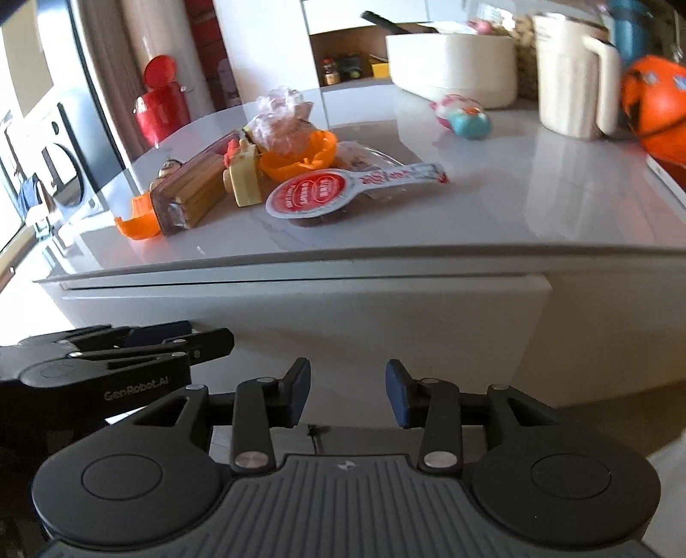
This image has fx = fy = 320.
The distance from the camera to the spot at (563, 196) comes out to 179 mm.
Of the red bin at (163, 107) and the white jug at (570, 73), the more distant from the viewpoint is the red bin.
Measured from the camera, the farther of the spot at (156, 321) and the grey countertop at (536, 202) is the spot at (156, 321).
The direct distance between the red bin at (163, 107) and the grey countertop at (536, 202) works out to 1577 mm.
